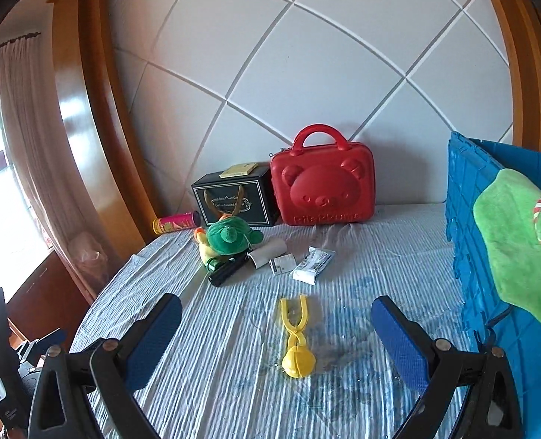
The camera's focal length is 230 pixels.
From the viewpoint of this photo, the pink can near column 174, row 222 is 87.8 centimeters away.
The distance between the camera and the white roll near column 268, row 256 comes out to 59.4 centimeters.
The black tube near column 227, row 271 lies at roughly 58.8 centimeters from the camera.
The real-world distance between the red bear-face case near column 324, row 187 and the black tube near column 227, row 271 is approximately 34.3 centimeters.
The photo places the green plush turtle near column 228, row 237 at a depth of 54.2 centimeters.
Comparing the yellow tong toy near column 296, row 347 with the black gift box near column 234, row 198, the nearer to the camera is the yellow tong toy.
